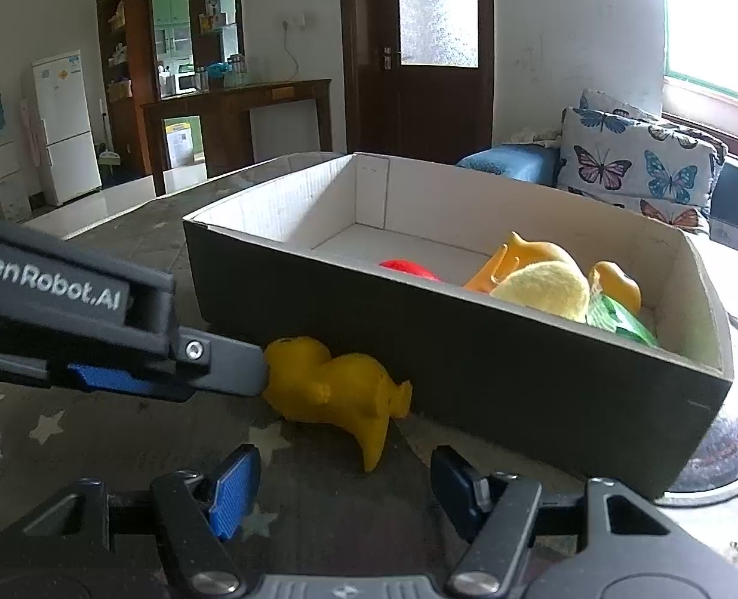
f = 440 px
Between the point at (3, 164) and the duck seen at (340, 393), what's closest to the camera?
duck seen at (340, 393)

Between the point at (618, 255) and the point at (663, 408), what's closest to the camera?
point at (663, 408)

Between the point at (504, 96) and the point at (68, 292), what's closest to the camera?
point at (68, 292)

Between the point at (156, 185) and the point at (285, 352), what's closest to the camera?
point at (285, 352)

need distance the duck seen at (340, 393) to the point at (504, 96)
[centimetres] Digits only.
204

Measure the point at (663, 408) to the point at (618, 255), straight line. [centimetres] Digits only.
19

